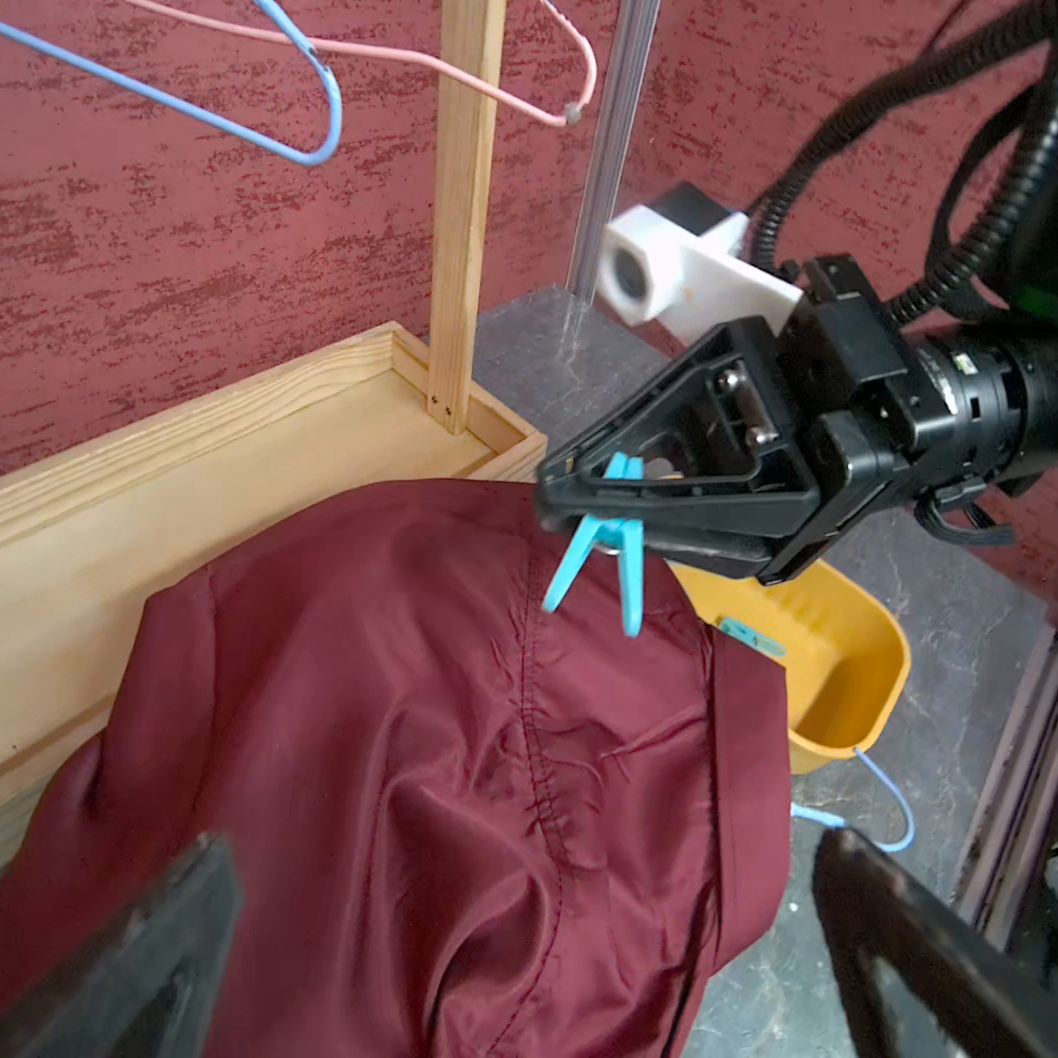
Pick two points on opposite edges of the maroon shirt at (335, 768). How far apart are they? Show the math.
Actual size ≈ 34.9 cm
Edge pixels: (65, 765), (788, 774)
Size in pixels = √((788 - 65)² + (774 - 765)²) = 723 px
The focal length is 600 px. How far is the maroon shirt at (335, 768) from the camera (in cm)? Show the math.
Depth = focal length · actual size / size in pixels = 600 · 34.9 / 723 = 29.0 cm
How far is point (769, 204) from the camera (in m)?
0.231
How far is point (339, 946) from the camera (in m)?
0.202
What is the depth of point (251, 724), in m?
0.256
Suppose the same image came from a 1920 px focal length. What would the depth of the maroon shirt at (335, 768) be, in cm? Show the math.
Depth = focal length · actual size / size in pixels = 1920 · 34.9 / 723 = 92.7 cm
